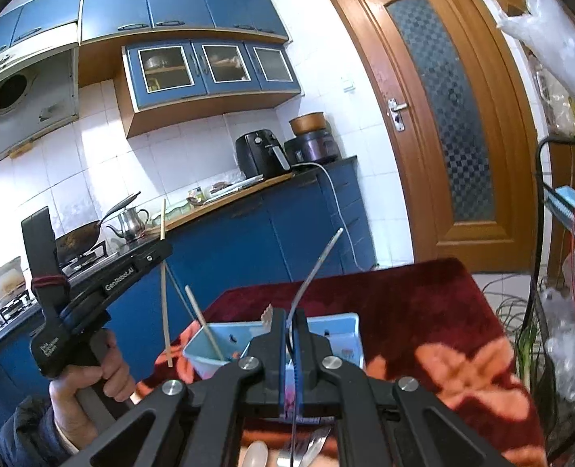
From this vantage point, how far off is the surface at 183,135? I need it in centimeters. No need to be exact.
126 centimetres
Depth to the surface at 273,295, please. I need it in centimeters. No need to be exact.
52 centimetres
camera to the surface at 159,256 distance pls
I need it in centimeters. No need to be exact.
22 centimetres
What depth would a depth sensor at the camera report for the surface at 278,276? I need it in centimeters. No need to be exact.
106 centimetres
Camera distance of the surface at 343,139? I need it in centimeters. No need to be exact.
148 centimetres
